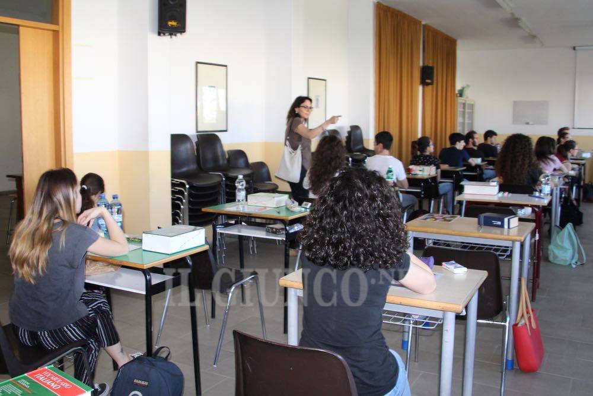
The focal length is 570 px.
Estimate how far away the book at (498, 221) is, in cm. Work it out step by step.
Endpoints: (477, 219), (518, 222)
Actual span ≈ 23.9 cm
Apparent span = √((518 − 477)² + (222 − 219)²) = 41 px
Distance = focal length × actual span / apparent span = 570 × 23.9 / 41 = 332.3 cm
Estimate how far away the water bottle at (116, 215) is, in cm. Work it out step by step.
Endpoints: (117, 194), (121, 229)
Actual span ≈ 22.9 cm
Apparent span = √((121 − 117)² + (229 − 194)²) = 35 px
Distance = focal length × actual span / apparent span = 570 × 22.9 / 35 = 372.9 cm
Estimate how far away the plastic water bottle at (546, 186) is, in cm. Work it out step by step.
Endpoints: (545, 173), (545, 195)
Actual span ≈ 18.8 cm
Apparent span = 195 − 173 = 22 px
Distance = focal length × actual span / apparent span = 570 × 18.8 / 22 = 487.1 cm
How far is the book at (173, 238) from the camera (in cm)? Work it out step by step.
Endpoints: (141, 246), (205, 232)
Actual span ≈ 31.7 cm
Apparent span = √((205 − 141)² + (246 − 232)²) = 66 px
Distance = focal length × actual span / apparent span = 570 × 31.7 / 66 = 273.8 cm
